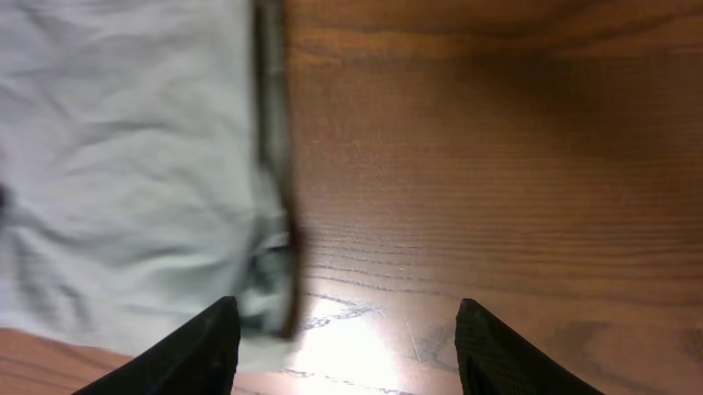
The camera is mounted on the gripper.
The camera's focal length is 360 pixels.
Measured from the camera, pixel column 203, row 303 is 0.283 meters away.
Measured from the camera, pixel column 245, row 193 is 0.272 meters away.
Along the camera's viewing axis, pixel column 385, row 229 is 0.259 meters out.
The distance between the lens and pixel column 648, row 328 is 0.237 meters.
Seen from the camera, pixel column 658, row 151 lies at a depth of 0.230 meters.
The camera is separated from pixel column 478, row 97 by 0.243 meters.
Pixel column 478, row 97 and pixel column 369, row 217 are 0.113 meters apart.
